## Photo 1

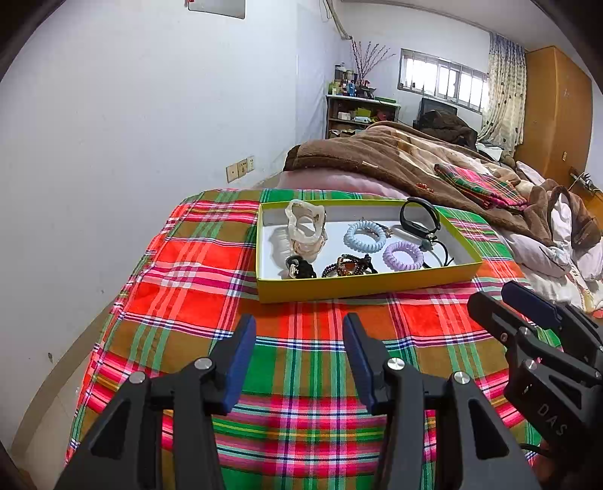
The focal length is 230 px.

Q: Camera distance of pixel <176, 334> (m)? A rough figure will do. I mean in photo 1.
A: 0.19 m.
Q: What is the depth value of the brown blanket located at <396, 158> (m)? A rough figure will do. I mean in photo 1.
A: 0.63 m.
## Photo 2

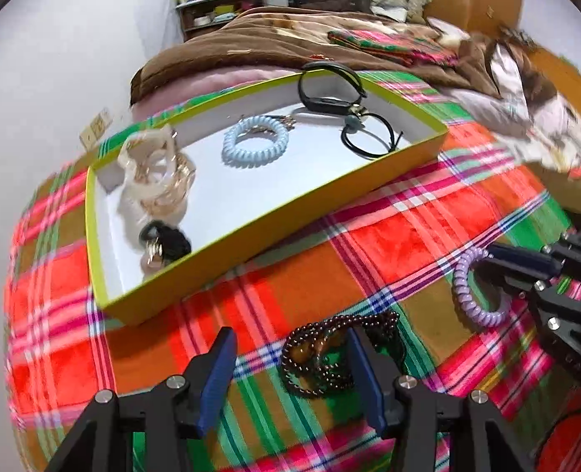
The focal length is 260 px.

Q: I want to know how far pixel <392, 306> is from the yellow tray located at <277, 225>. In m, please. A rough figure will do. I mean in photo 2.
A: 0.08 m.
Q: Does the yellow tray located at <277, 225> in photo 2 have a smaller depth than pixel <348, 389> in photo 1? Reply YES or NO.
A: YES.
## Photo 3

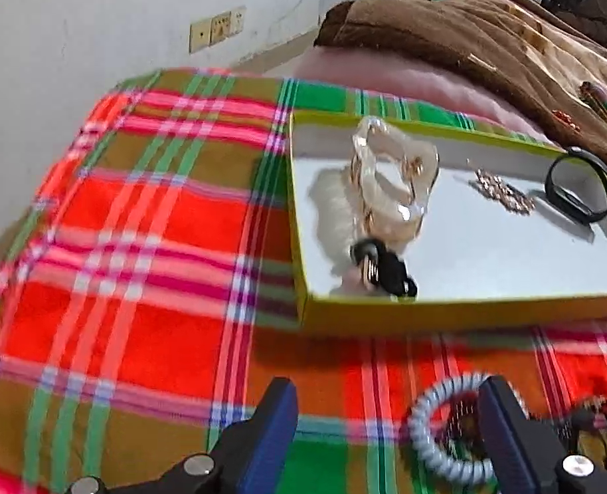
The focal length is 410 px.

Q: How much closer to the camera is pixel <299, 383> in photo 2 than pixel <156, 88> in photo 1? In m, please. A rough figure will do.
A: 0.47 m.
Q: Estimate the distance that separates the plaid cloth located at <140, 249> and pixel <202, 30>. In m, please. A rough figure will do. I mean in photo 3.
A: 1.08 m.
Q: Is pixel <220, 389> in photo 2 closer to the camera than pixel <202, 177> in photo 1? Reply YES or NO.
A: YES.
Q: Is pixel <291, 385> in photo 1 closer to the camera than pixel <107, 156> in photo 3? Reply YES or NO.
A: YES.
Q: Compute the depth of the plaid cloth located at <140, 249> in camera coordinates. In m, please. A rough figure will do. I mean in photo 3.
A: 0.21 m.
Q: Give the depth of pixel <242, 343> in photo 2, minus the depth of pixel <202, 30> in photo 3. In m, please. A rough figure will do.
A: -0.93 m.
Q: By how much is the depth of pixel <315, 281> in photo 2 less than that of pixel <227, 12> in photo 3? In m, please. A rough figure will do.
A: 0.97 m.
